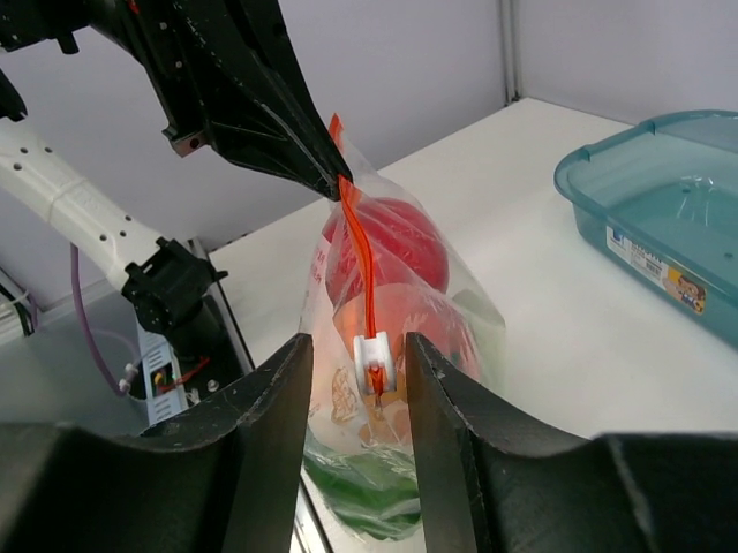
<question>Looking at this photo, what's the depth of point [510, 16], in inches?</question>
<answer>About 34.3 inches</answer>
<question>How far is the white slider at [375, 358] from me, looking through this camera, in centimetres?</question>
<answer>About 15.3 centimetres</answer>
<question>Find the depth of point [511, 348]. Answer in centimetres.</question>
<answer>About 46.9 centimetres</answer>
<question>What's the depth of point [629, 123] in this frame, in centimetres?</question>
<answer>About 76.2 centimetres</answer>
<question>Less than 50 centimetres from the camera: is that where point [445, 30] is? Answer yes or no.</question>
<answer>No</answer>
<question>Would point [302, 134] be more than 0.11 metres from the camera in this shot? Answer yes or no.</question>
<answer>Yes</answer>
